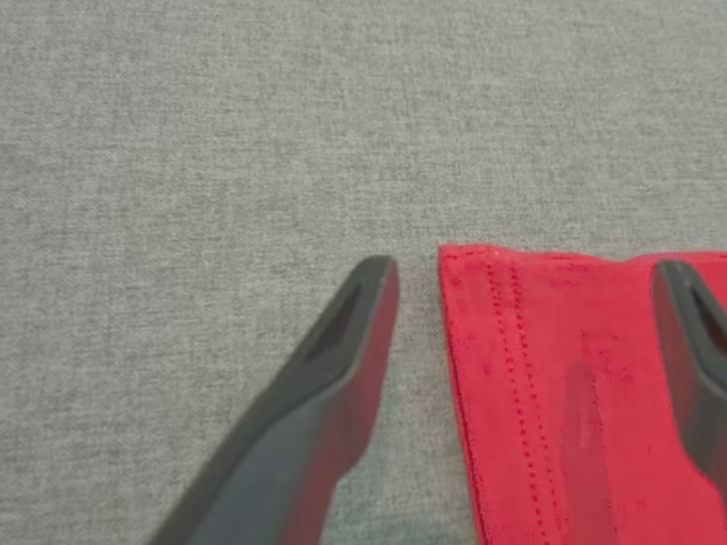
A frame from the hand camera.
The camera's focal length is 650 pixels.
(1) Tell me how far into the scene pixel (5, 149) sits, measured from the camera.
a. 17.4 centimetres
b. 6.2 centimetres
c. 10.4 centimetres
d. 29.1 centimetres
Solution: a
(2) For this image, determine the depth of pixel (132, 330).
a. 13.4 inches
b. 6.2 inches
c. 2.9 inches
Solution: b
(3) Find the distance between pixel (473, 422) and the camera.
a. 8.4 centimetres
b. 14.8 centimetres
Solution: b
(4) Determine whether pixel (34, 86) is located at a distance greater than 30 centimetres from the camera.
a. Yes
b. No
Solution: b
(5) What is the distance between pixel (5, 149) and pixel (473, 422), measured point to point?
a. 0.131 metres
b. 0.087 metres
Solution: a
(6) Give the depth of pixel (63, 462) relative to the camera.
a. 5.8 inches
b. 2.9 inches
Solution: a
